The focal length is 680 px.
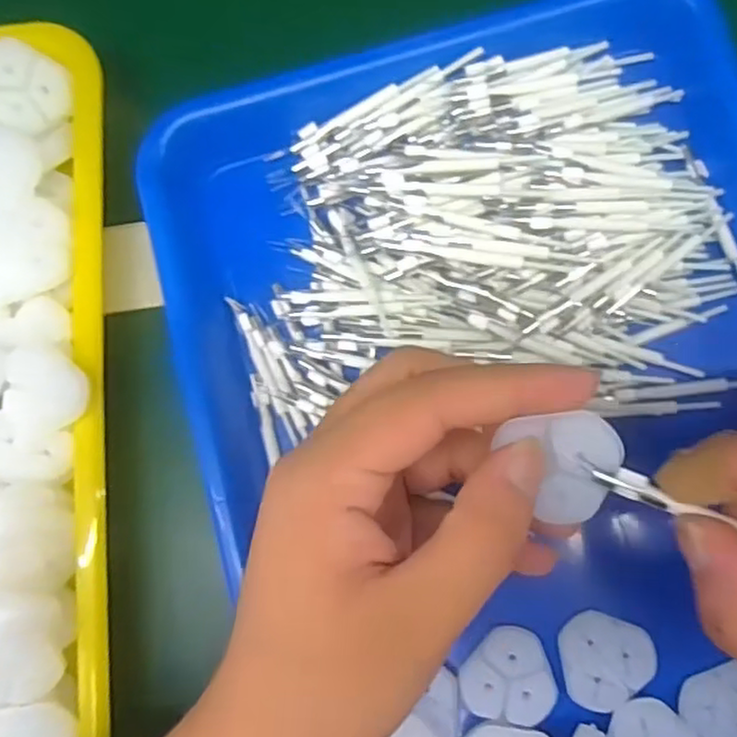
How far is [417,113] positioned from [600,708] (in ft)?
0.83

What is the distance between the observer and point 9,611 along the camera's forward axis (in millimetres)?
274

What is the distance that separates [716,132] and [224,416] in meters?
0.23

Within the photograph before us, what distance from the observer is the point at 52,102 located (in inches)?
12.43

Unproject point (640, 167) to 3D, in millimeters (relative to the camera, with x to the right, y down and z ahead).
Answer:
(111, -82, 269)

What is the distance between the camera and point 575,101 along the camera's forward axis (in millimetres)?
272

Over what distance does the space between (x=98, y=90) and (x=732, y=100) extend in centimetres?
26.5

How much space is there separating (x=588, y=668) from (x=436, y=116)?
0.766ft

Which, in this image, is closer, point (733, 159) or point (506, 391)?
point (506, 391)

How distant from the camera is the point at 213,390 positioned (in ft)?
0.93

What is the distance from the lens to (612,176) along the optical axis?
262 mm

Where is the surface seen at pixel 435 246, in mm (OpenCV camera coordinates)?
(26, -46, 258)

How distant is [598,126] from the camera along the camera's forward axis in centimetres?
27.5

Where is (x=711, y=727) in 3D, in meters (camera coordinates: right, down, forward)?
(0.134, 0.140, 0.248)

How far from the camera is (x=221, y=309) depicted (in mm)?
301

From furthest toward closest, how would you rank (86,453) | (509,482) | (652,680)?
(86,453) → (652,680) → (509,482)

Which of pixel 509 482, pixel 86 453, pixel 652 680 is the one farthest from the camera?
pixel 86 453

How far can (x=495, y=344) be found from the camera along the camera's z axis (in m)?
0.28

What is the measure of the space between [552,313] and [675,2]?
13.6 cm

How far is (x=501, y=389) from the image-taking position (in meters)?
0.19

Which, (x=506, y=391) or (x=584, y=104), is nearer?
(x=506, y=391)

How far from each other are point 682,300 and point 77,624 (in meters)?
0.28

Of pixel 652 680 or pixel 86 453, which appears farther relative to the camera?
pixel 86 453
